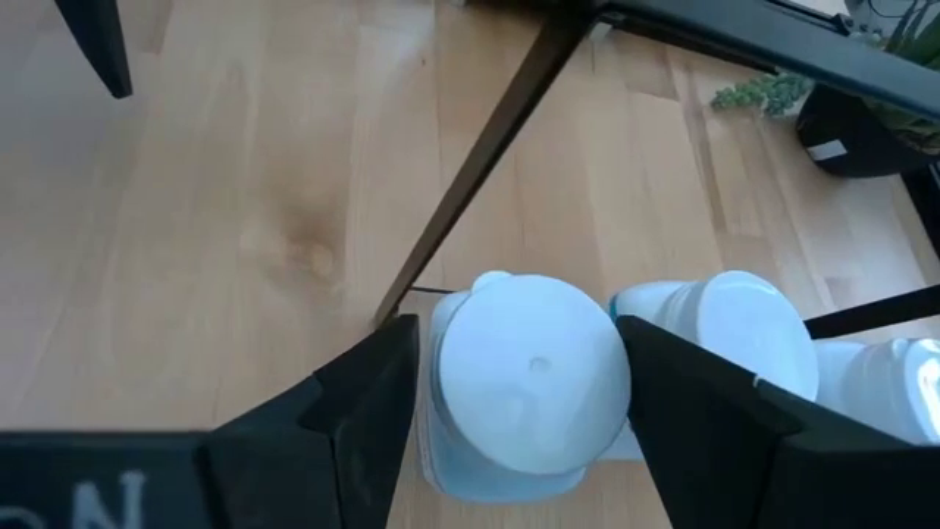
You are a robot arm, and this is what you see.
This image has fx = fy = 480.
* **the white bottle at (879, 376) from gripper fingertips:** 0.106 metres.
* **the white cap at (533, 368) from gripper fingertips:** 0.016 metres.
